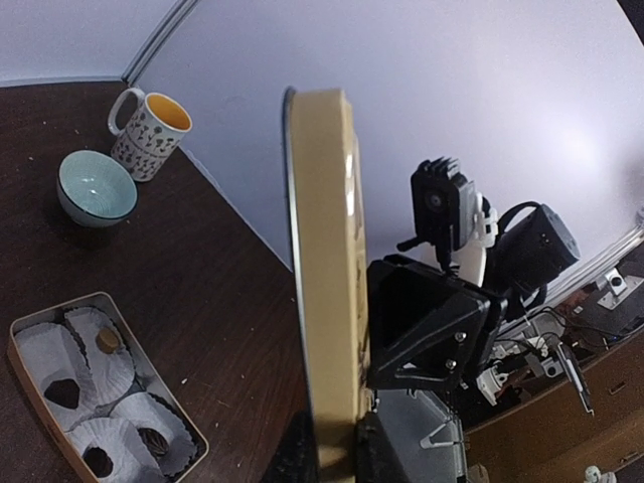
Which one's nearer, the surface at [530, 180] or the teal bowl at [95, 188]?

The teal bowl at [95, 188]

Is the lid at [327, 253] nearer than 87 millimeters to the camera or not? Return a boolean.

True

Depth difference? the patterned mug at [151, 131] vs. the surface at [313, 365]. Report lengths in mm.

Around 338 millimeters

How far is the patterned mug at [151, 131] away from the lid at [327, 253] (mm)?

Around 457 millimeters

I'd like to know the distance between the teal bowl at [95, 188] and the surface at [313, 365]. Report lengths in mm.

Around 439 millimeters

